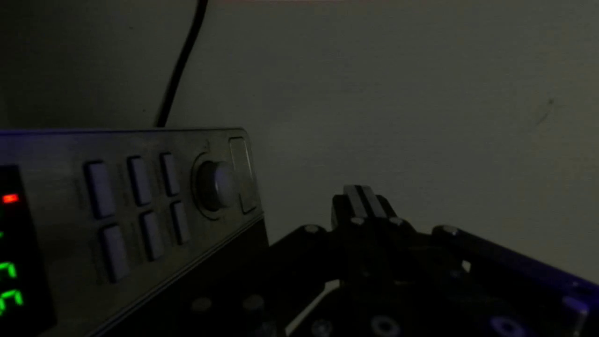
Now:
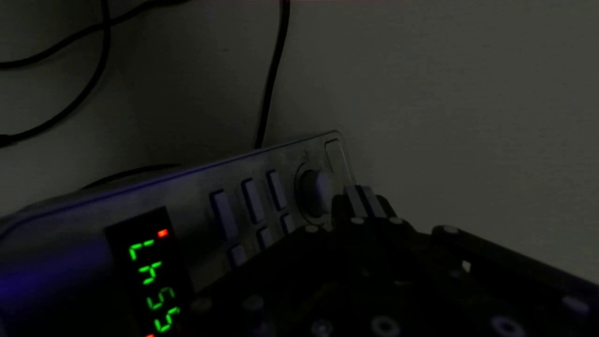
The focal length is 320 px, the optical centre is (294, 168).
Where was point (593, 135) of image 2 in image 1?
[451, 158]
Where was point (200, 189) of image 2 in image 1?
[73, 155]
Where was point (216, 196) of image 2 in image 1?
[92, 167]
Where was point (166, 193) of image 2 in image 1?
[23, 151]
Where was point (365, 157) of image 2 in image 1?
[268, 159]
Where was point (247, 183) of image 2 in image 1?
[134, 160]
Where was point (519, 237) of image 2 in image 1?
hidden
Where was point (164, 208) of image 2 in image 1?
[15, 167]
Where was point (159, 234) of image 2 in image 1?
[5, 198]
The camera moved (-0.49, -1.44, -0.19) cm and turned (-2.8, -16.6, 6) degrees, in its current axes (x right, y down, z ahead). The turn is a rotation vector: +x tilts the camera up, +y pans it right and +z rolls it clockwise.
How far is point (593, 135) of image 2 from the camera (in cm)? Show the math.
Same point in image 1: (451, 158)
Lens distortion: small
With the camera's turn undone = (451, 158) rotated by (2.8, 16.6, -6) degrees = (587, 113)
Parallax in y = 113 − 135 = -22 px
Pixels from centre = 113 − 168 = -55 px
Depth = (focal length × move down − pixels from centre × move ahead) / parallax = (320 × (-1.44) − (-55) × (-0.19)) / (-22) = (-460.8 − 10.45) / (-22) = -471.25 / (-22) = 21.4 cm
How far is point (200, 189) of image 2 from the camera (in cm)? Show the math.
Same point in image 1: (73, 155)
Lens distortion: small
With the camera's turn undone = (73, 155) rotated by (2.8, 16.6, -6) degrees = (189, 158)
Parallax in y = 158 − 189 = -31 px
Pixels from centre = 158 − 168 = -10 px
Depth = (focal length × move down − pixels from centre × move ahead) / parallax = (320 × (-1.44) − (-10) × (-0.19)) / (-31) = (-460.8 − 1.9) / (-31) = -462.7 / (-31) = 14.9 cm
